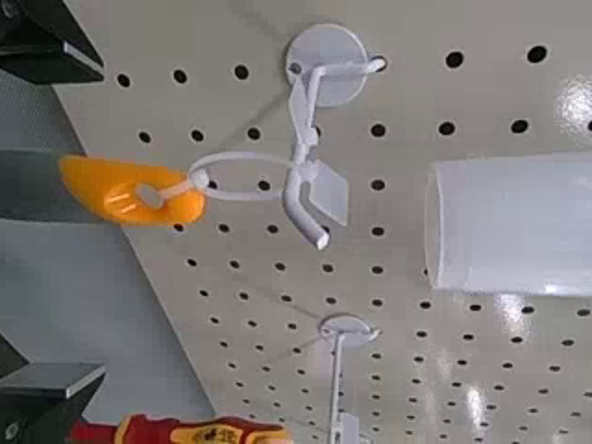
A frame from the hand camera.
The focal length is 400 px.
The real-world distance between the peg near (313, 139) and the spot at pixel (376, 287) is approximately 14.7 cm.
The distance from the camera to the peg near (313, 139) is 11.5 cm.
The spot at pixel (515, 287) lies at roughly 9.3 cm from the camera.
Of the spot at pixel (396, 320) and the spot at pixel (356, 180), nearest the camera position is the spot at pixel (356, 180).
Comparing the spot at pixel (376, 287) with the spot at pixel (82, 271), the nearer to the camera is the spot at pixel (376, 287).
The range from the camera to the spot at pixel (280, 394) is 34.3 cm.
The real-world distance between the spot at pixel (82, 271) and the spot at pixel (47, 234) is approximately 4.2 cm.
From where the picture was taken, the spot at pixel (47, 234) is about 31.5 cm away.
